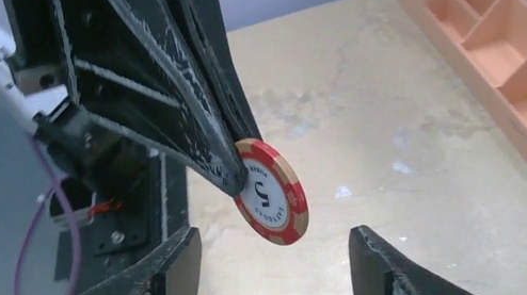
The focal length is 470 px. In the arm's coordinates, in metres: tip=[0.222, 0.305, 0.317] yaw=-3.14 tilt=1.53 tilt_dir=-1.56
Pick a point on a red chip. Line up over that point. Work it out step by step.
Red chip: at (272, 205)
Where the gripper would land: (280, 245)
Offset right in the image: about -0.001 m
Offset up in the image: about 0.011 m
Image right, in the arm's axes = (cos(yaw), sin(yaw)) = (cos(-3.14), sin(-3.14)) = (-1.000, -0.002)
Image up, in the arm's axes = (-sin(yaw), cos(yaw)) = (0.002, -1.000)
Move = offset right * image right + offset up * image up = -0.001 * (-1.000, -0.002) + 0.011 * (0.002, -1.000) = (0.001, -0.011) m
Target = tip + move = (0.222, 0.305) + (0.001, -0.011) = (0.223, 0.294) m
Length of the move = sqrt(0.001^2 + (-0.011)^2) = 0.011 m
Lined up before moving (within 0.02 m)? 0.011 < 0.02, so yes
